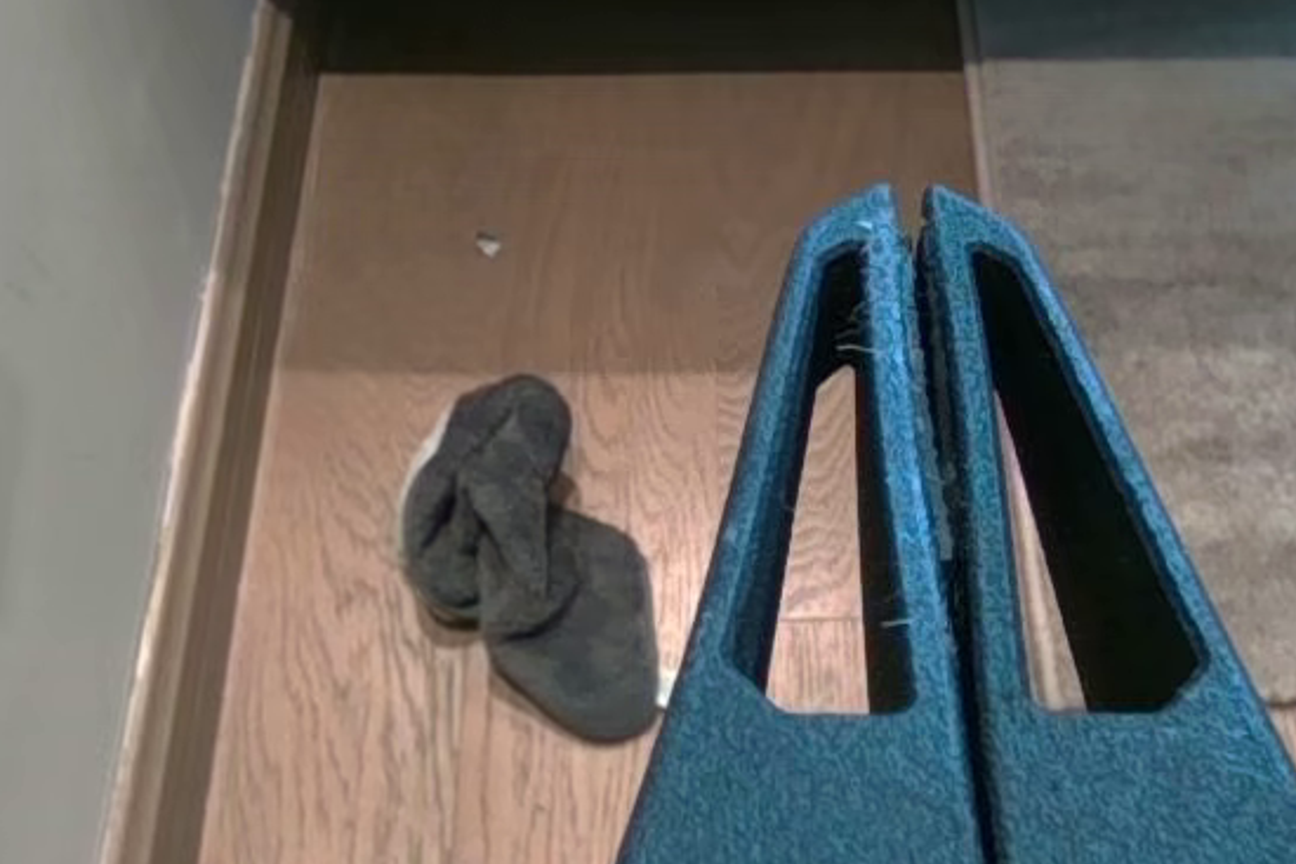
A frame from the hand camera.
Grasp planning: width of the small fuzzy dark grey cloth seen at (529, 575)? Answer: about 10 centimetres
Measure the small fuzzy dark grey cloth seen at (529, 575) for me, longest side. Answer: about 17 centimetres
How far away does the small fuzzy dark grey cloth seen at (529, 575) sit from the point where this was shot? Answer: about 72 centimetres
